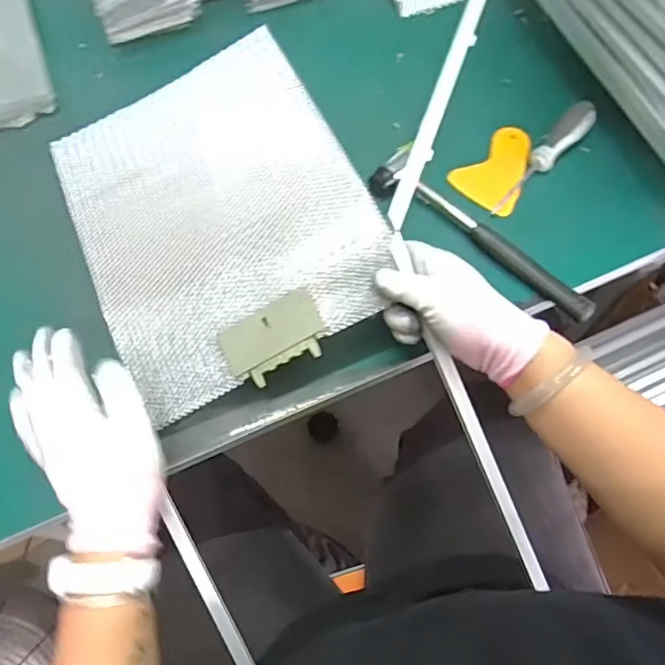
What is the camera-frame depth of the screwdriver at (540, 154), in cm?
56.2
